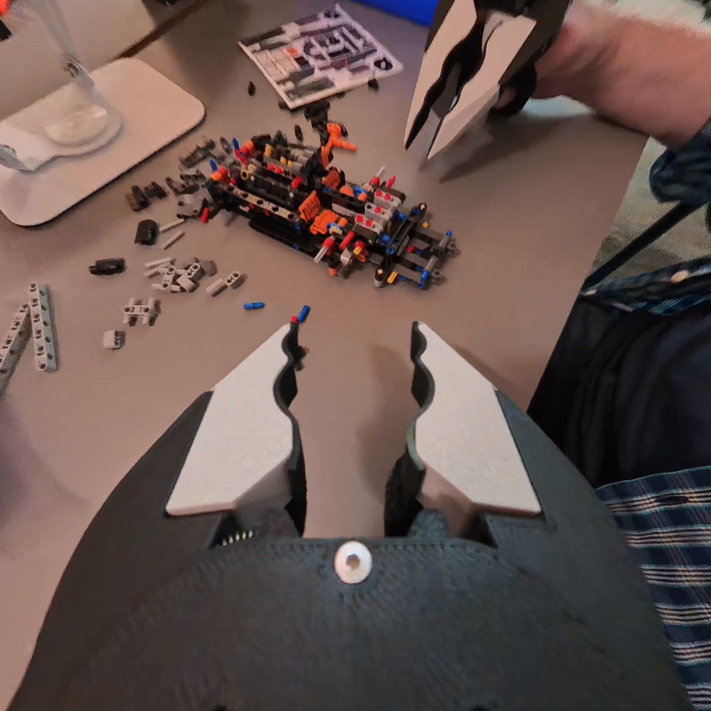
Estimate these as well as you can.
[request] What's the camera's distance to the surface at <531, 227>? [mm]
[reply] 274 mm
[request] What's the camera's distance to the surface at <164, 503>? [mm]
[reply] 62 mm
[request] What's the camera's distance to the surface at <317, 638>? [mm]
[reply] 41 mm
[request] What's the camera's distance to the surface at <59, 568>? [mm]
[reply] 190 mm
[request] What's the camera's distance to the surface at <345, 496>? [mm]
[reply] 202 mm
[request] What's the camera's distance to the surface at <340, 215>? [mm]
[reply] 266 mm
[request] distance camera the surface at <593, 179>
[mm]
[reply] 292 mm
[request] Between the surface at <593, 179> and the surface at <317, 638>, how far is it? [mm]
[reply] 404 mm
